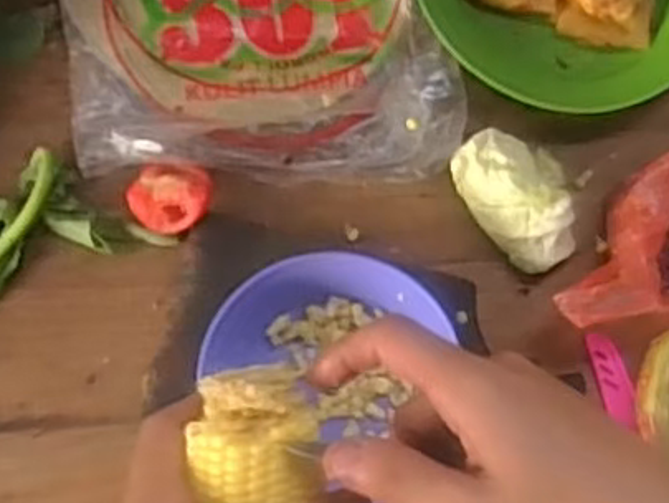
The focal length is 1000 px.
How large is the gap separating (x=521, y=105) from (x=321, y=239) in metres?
0.165

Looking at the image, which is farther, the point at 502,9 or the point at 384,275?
the point at 502,9

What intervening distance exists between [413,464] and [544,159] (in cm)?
38.3

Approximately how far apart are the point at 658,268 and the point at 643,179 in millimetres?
59

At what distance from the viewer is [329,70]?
2.292ft

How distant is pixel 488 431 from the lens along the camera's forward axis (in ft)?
1.067

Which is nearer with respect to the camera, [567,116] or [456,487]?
[456,487]

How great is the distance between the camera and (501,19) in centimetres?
71.7

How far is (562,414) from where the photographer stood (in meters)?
0.322

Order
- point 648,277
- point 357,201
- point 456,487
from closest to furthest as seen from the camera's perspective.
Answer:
point 456,487 < point 648,277 < point 357,201

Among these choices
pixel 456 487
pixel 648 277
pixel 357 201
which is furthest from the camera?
pixel 357 201

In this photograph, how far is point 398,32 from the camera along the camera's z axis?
0.699 metres

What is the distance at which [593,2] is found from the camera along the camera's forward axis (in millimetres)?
697

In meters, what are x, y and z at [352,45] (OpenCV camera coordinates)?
(0.016, -0.138, 0.702)

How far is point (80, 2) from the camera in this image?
2.330ft

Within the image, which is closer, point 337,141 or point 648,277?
point 648,277

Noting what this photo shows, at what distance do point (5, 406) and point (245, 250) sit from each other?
0.169m

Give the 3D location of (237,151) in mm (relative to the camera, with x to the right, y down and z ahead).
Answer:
(-59, -63, 677)

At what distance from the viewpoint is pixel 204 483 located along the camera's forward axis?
369 millimetres

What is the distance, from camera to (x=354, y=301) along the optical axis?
62.1cm

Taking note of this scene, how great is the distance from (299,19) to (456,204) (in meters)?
0.164

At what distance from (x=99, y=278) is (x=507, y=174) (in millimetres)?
262

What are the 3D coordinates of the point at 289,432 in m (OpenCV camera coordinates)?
(-0.015, 0.066, 0.371)
